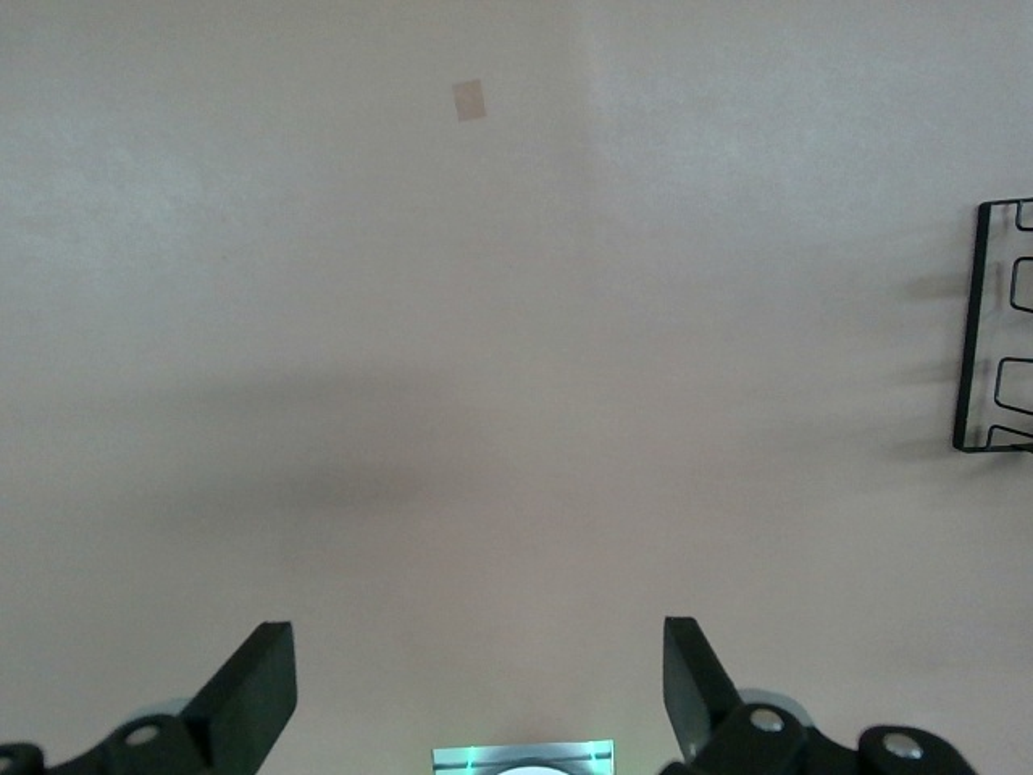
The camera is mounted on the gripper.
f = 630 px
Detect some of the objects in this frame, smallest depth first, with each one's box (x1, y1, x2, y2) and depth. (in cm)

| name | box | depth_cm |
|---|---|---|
| beige square sticker | [452, 79, 486, 121] | 51.8 |
| black wire rack | [952, 199, 1033, 452] | 57.9 |

